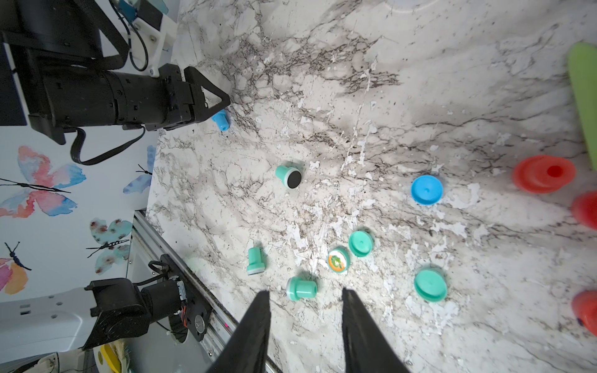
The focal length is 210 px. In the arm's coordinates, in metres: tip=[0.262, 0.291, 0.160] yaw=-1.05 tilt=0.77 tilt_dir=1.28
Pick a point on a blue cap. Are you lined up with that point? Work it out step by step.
Blue cap: at (426, 190)
Where the gripper would land, going straight down: (381, 245)
Gap right in the picture ≈ 0.043 m
Gap up in the picture ≈ 0.055 m
Picture right, in the arm's axes = (cos(yaw), sin(yaw)) = (cos(-1.05), sin(-1.05)) = (0.498, -0.867)
Picture up, in the arm's axes = (-sin(yaw), cos(yaw)) = (0.867, 0.498)
Move = gap right * picture right + gap up * picture up = 0.043 * (0.498, -0.867) + 0.055 * (0.867, 0.498) = (0.069, -0.010) m
Target = tip + move = (0.262, 0.291) + (0.069, -0.010) = (0.331, 0.281) m
Length of the move = sqrt(0.069^2 + (-0.010)^2) = 0.070 m
Lined up (within 0.02 m)? 0.070 >= 0.02, so no
